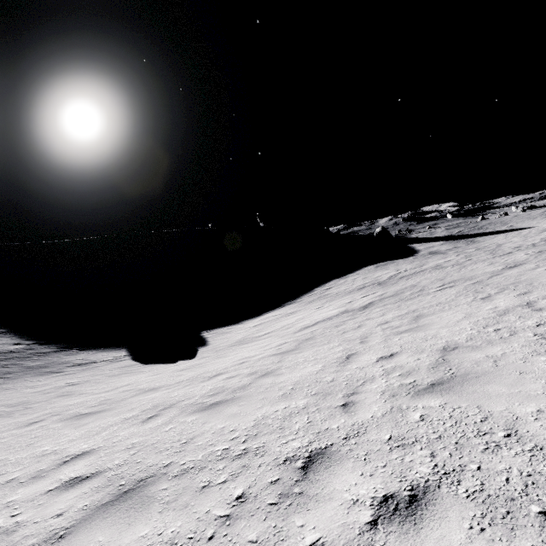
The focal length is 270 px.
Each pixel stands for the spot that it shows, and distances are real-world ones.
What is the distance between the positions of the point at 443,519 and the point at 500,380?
2642 mm

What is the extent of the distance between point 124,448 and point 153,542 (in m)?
2.63

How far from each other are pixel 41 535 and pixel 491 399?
5.23 m

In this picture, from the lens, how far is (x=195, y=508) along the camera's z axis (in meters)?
2.69

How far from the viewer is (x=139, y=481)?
338 cm

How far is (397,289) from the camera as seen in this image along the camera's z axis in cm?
1753

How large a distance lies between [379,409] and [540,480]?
1857 mm

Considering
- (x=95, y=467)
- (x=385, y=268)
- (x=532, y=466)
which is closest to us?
(x=532, y=466)

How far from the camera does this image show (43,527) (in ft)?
9.43

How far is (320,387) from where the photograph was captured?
526cm

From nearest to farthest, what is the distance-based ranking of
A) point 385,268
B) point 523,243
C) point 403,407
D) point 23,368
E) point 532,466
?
point 532,466, point 403,407, point 23,368, point 523,243, point 385,268

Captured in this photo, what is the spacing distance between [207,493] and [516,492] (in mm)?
2744

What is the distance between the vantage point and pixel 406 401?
3.90 metres

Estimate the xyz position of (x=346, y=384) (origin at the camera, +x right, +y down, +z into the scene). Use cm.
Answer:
(139, 209, 512)

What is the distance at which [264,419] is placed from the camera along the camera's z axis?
445 cm

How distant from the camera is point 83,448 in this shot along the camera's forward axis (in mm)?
4918

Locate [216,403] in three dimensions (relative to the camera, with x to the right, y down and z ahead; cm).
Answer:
(-119, 274, 574)

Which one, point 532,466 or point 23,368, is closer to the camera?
point 532,466

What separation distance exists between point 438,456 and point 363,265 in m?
40.8

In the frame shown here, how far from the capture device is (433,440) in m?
2.93

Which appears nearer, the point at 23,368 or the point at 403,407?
the point at 403,407

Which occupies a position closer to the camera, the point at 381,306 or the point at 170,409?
the point at 170,409

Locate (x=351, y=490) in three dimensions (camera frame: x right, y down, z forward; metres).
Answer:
(0.72, 2.00, 2.51)
